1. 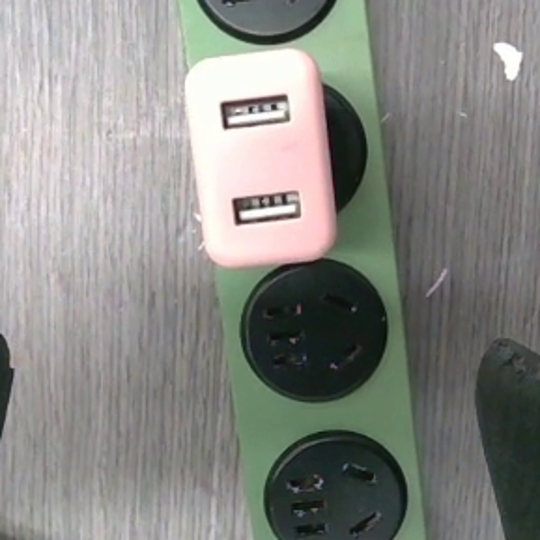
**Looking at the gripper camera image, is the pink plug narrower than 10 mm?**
Nope.

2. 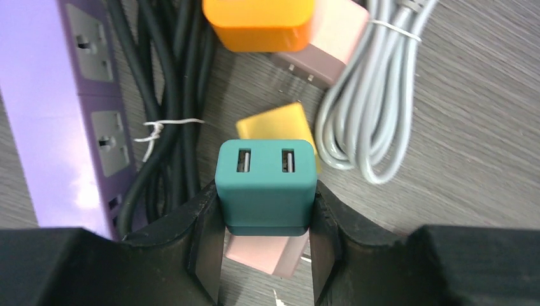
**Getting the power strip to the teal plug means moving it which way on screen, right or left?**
Right.

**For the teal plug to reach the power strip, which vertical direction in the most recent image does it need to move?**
Up.

